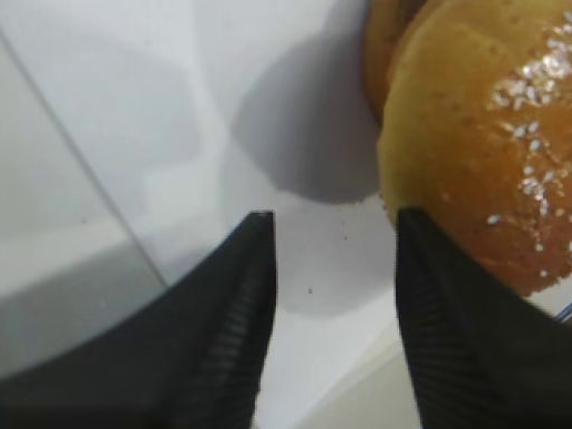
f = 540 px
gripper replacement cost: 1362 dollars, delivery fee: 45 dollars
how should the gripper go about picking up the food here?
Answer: gently, without squashing it
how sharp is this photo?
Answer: it's pretty soft and blurry, especially around the dark gripper fingers.
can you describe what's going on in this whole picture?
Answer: a glossy golden-brown bun topped with pale seeds sits at the right side, over a pale surface. two dark gripper fingers reach in from the bottom, and soft shadows fall across the surface.
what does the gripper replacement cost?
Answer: 1362 dollars
How far is the seeded bun at [530, 115] displaced vertically from the end effector's aim, in the end effector frame, in meters?
Answer: Up by 0.033 metres
Looking at the image, is the seeded bun at [530, 115] situated on the gripper's left or right?
Answer: Right
